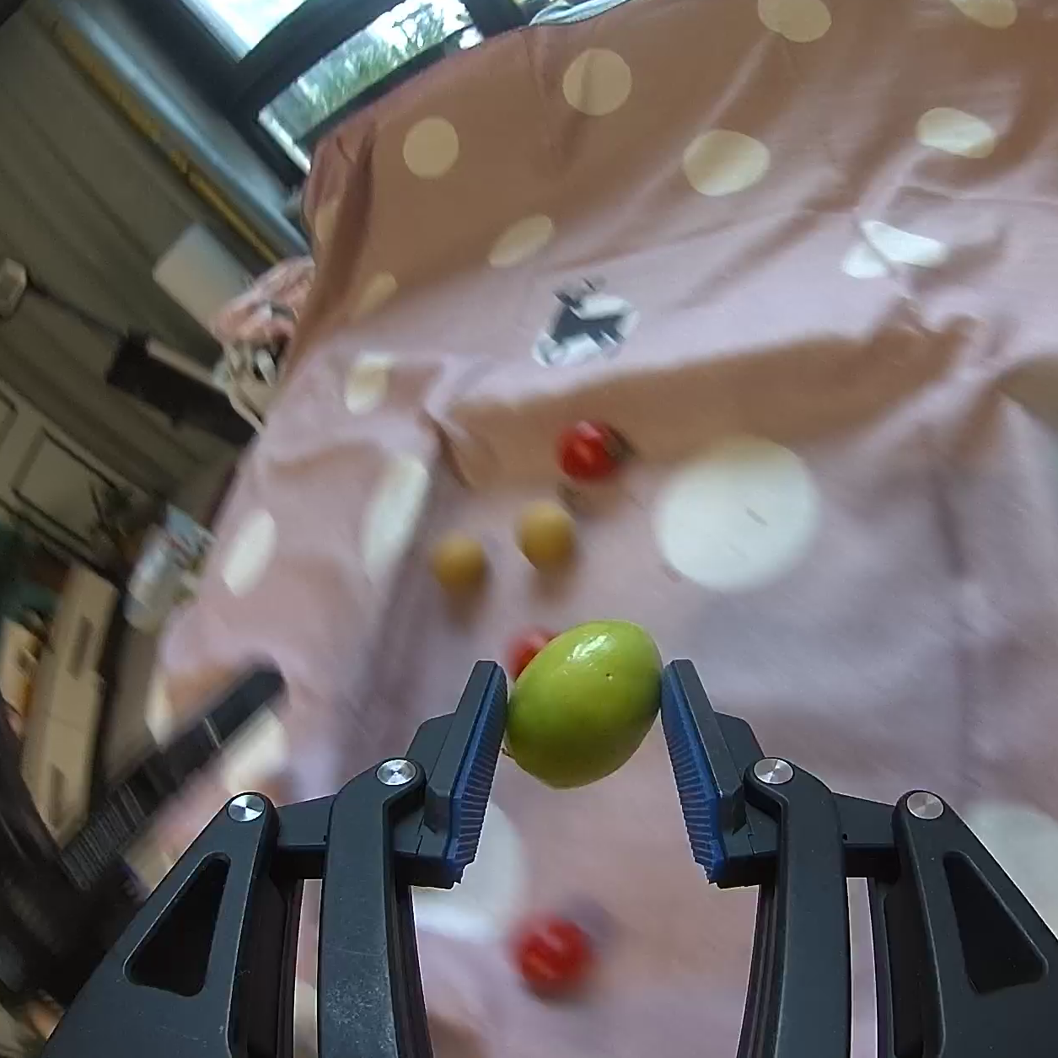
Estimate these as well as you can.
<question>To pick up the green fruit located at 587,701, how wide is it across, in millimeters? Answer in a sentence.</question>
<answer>A grasp on the green fruit located at 587,701 requires a jaw opening of about 31 millimeters.</answer>
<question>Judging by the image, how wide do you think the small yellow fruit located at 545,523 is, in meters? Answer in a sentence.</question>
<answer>From the image, the width of the small yellow fruit located at 545,523 is estimated at 0.026 meters.</answer>
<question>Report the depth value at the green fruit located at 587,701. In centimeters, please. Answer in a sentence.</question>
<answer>The green fruit located at 587,701 sits 10.7 centimeters from the camera.</answer>
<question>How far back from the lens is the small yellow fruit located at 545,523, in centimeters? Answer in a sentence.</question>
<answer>The small yellow fruit located at 545,523 is at a depth of 22.6 centimeters.</answer>
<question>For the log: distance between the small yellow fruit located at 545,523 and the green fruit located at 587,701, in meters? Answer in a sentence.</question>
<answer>Taking depth into account, the small yellow fruit located at 545,523 and the green fruit located at 587,701 are 0.128 meters apart.</answer>
